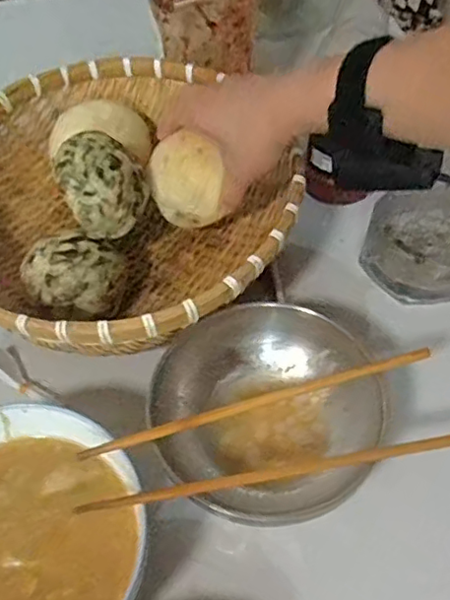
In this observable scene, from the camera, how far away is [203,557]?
1.269 feet

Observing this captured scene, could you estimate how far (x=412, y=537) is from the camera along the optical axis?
38.8 cm

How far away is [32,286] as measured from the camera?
467mm

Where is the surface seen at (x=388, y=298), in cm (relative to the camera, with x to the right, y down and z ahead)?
(13.8, 0.0, 50.0)

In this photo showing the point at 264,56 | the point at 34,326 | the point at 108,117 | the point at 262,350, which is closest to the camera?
the point at 34,326

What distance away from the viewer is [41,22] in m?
0.801

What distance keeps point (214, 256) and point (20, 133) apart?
8.83 inches

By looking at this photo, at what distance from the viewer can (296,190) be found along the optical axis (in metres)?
0.471

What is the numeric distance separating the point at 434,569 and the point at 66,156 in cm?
40.3

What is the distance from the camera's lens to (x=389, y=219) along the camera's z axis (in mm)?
535

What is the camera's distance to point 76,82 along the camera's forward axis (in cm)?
58.4

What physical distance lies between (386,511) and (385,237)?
242 mm

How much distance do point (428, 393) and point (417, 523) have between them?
0.364 feet

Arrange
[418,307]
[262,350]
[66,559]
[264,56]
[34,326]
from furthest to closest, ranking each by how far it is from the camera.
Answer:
[264,56], [418,307], [262,350], [34,326], [66,559]

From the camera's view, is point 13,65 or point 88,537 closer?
point 88,537

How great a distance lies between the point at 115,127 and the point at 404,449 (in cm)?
38.2

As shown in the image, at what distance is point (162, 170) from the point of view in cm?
50.8

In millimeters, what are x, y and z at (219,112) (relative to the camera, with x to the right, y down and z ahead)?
(-4, -132, 442)

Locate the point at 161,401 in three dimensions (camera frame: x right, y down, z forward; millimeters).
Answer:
(-46, 74, 424)

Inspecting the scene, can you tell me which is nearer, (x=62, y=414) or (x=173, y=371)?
(x=62, y=414)

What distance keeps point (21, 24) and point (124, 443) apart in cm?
64.3

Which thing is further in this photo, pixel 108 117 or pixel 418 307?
pixel 108 117

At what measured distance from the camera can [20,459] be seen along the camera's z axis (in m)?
0.400
